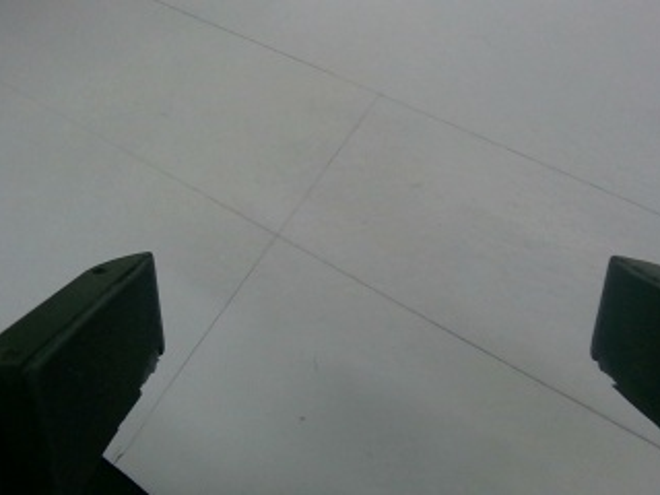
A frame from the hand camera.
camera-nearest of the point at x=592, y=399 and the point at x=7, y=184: point at x=592, y=399
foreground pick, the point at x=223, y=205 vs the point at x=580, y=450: point at x=580, y=450
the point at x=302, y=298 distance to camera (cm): 18.9
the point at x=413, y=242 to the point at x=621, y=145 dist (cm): 11.2
